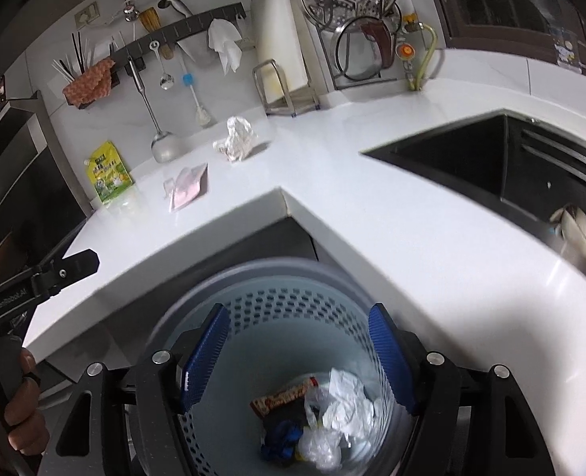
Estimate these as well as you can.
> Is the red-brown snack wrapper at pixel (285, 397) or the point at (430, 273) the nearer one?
The point at (430, 273).
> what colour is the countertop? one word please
white
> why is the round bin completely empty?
it isn't empty, there are some crumpled wrappers and other rubbish at the bottom.
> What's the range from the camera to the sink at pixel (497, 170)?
35.0 cm.
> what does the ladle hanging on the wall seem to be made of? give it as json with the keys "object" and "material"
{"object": "ladle", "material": "metal"}
